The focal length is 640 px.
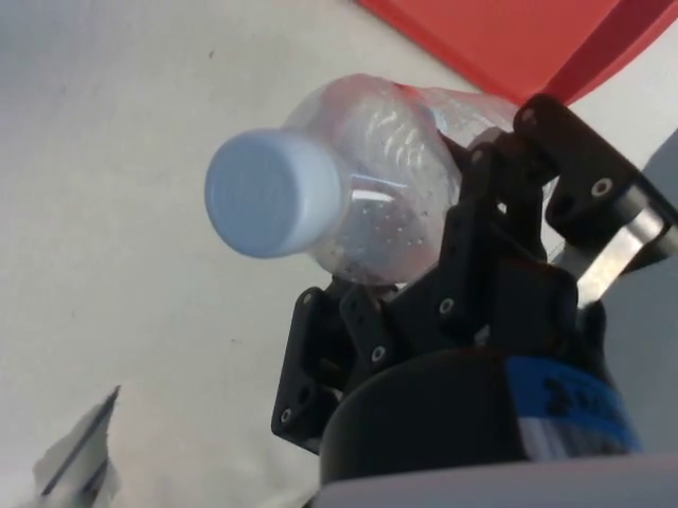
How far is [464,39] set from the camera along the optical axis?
44.5 centimetres

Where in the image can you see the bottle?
(392,169)

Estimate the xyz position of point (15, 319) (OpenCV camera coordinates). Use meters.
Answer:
(-0.220, 0.036, 0.438)

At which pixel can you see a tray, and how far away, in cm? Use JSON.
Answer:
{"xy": [519, 42], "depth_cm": 47.4}

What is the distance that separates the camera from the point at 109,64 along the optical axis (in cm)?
34.3

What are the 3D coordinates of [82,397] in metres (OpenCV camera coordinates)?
(-0.212, 0.108, 0.532)

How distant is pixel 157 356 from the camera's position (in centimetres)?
54.0

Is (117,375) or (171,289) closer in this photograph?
(171,289)

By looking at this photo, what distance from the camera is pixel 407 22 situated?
408mm

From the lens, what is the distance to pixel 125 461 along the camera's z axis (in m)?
0.635

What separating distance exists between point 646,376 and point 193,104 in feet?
3.661

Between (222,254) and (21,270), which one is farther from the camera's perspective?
(222,254)

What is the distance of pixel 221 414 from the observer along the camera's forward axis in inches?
25.99

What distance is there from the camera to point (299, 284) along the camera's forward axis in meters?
0.563

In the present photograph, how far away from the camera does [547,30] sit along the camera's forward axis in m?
0.479

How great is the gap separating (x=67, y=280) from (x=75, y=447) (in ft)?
0.700

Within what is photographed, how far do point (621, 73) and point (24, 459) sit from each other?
2.016 feet

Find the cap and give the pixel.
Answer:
(274, 194)

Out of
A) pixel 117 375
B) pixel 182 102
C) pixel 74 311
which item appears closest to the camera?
pixel 182 102

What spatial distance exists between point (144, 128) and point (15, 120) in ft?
0.224
